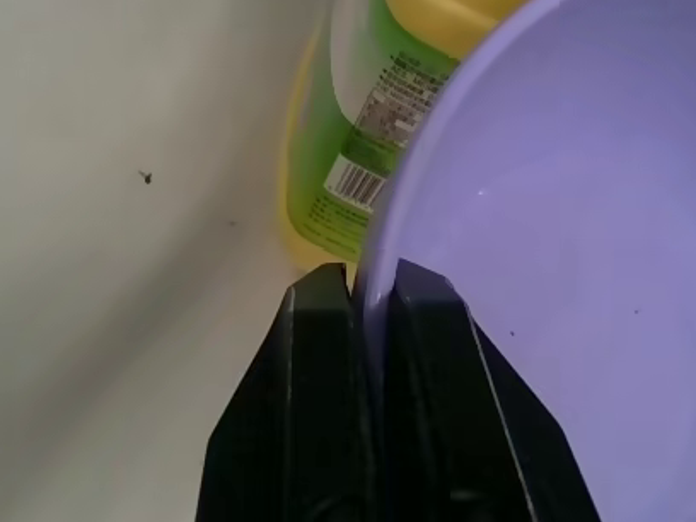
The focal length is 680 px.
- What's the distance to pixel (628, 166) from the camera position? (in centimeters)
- 13.7 cm
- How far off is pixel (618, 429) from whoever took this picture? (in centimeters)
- 13.9 cm
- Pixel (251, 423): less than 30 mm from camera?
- No
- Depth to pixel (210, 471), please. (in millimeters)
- 64 mm
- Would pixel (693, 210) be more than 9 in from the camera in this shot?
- No
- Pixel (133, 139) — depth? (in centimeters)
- 22.4 cm
